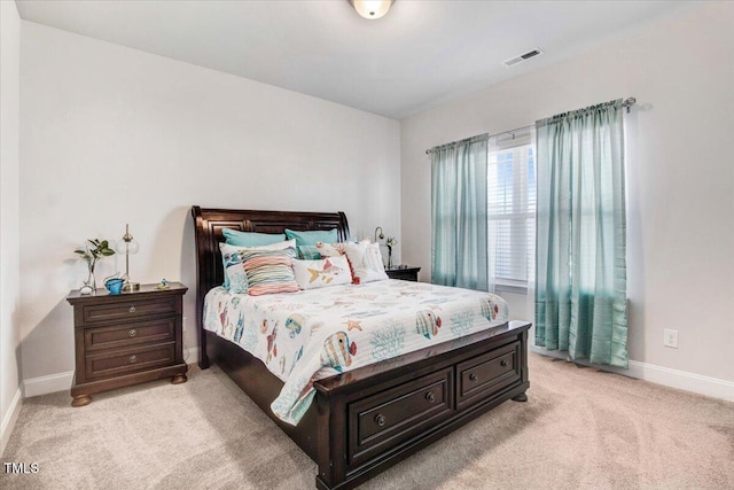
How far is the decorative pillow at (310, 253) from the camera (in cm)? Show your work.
Endpoints: (297, 253), (319, 252)
True span: about 20.9 cm
Apparent span = sqrt((319 - 297)^2 + (253 - 252)^2) = 22 px
Focal length: about 360 px
Depth = focal length * true span / apparent span = 360 * 20.9 / 22 = 342.0 cm
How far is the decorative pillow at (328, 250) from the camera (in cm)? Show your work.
Endpoints: (317, 249), (343, 249)
True span: about 24.4 cm
Apparent span = 343 - 317 = 26 px
Depth = focal length * true span / apparent span = 360 * 24.4 / 26 = 337.8 cm
